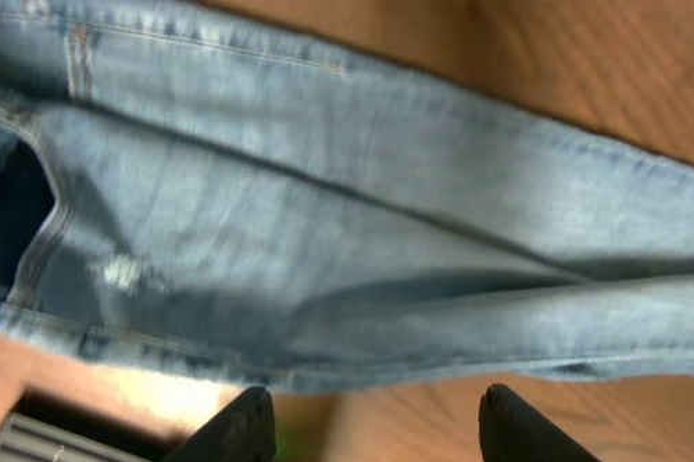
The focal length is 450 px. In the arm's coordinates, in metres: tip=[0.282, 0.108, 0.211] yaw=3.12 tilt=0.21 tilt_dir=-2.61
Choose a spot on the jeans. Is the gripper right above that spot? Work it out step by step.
Jeans: pixel (240, 208)
Where the gripper would land: (318, 188)
Error right in the image: about -0.051 m
Error up in the image: about -0.011 m
Image right, in the arm's axes = (cos(yaw), sin(yaw)) = (cos(3.12), sin(3.12)) = (-1.000, 0.022)
Image up, in the arm's axes = (-sin(yaw), cos(yaw)) = (-0.022, -1.000)
Move = error right * image right + error up * image up = -0.051 * (-1.000, 0.022) + (-0.011) * (-0.022, -1.000) = (0.051, 0.010) m
Goal = tip + move = (0.282, 0.108) + (0.051, 0.010) = (0.333, 0.118) m
Length of the move = sqrt(0.051^2 + 0.010^2) = 0.052 m
Lined up (within 0.02 m)? 0.052 >= 0.02, so no
